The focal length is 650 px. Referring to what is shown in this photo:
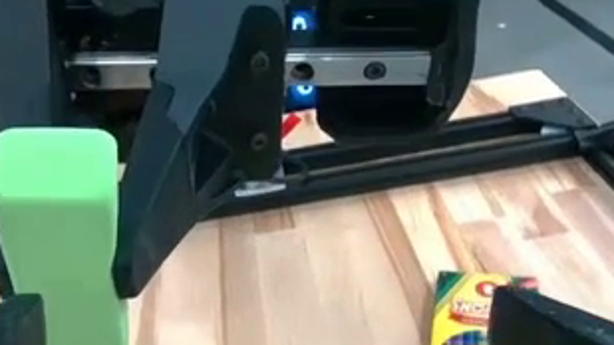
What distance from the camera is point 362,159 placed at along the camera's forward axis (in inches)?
25.48

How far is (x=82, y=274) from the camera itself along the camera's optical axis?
116 mm

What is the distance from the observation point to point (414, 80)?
182 mm

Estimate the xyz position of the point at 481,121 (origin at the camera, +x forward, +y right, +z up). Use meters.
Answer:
(0.675, 0.170, 0.049)

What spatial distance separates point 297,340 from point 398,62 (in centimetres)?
33.9

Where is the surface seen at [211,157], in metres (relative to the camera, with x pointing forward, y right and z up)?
(0.161, -0.024, 0.004)

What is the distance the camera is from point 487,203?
1.952 ft

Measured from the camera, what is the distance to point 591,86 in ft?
8.035

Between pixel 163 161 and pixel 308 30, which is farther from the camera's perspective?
pixel 308 30

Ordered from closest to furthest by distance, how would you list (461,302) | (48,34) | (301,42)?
(48,34)
(301,42)
(461,302)

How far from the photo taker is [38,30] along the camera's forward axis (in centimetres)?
15.3

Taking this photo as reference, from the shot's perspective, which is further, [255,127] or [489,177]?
[489,177]

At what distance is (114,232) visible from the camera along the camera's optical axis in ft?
0.370

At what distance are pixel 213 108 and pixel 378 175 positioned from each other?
48.1 centimetres

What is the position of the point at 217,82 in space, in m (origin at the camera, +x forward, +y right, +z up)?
(0.148, -0.021, 0.021)

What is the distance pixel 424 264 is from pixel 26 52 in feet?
1.413

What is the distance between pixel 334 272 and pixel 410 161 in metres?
0.157

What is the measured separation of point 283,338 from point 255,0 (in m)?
0.369

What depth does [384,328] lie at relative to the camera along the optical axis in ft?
1.581

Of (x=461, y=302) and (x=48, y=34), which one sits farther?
(x=461, y=302)

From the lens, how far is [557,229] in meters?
0.556

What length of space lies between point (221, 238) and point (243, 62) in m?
0.445

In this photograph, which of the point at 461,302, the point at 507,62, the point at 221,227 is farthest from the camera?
the point at 507,62
